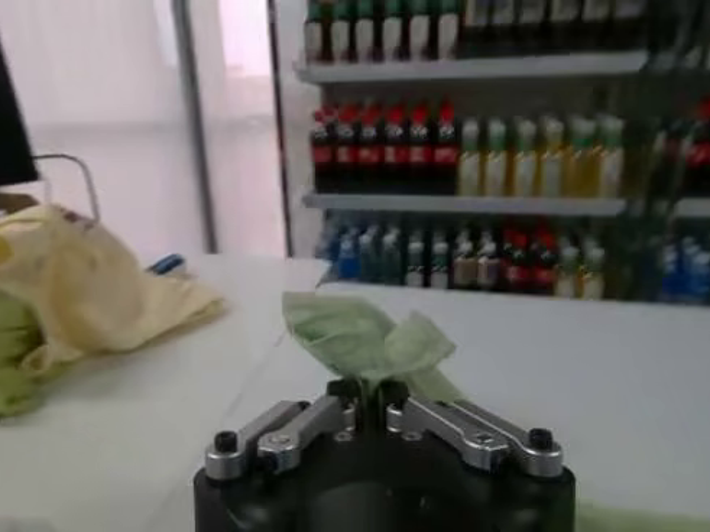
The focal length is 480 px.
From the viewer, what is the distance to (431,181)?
1.399m

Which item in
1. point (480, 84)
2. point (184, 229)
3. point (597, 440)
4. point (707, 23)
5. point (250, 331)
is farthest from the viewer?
point (184, 229)

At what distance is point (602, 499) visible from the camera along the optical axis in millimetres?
323

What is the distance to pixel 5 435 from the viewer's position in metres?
0.383

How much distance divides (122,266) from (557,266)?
1.215 m

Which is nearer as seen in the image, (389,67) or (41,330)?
(41,330)

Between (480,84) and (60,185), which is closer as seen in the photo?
(480,84)

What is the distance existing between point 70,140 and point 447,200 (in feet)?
5.755

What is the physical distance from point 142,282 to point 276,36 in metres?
0.932

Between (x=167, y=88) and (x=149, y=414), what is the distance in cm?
199.6

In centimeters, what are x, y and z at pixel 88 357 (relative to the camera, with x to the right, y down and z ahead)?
(-28.1, 9.7, 49.0)

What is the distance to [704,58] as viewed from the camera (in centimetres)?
107.7

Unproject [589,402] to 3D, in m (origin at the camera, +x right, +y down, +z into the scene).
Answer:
(0.203, 0.118, 0.416)

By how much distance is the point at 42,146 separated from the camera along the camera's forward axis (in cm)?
211.1

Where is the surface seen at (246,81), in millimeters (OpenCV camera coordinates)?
(-474, -802, 2070)

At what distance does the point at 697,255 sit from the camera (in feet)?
4.353

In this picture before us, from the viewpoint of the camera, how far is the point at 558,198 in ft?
4.344

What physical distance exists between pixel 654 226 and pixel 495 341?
0.926m

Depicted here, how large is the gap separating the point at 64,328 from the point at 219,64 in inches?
74.30

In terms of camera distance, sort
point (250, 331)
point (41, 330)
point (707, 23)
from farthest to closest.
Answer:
point (707, 23), point (250, 331), point (41, 330)

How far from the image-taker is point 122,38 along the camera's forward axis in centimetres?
195.9

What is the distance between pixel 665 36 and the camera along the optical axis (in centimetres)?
112.1

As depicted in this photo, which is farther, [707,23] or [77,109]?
[77,109]
